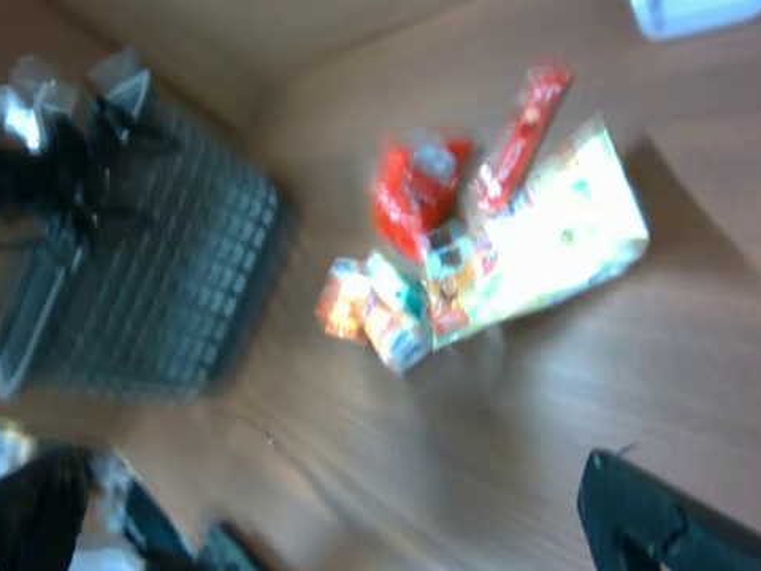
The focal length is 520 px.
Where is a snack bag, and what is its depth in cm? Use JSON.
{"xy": [424, 164], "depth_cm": 54.6}
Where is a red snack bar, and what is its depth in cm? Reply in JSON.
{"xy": [508, 160], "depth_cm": 50.8}
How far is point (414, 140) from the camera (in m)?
0.645
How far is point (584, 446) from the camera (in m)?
0.376
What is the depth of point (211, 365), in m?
0.732
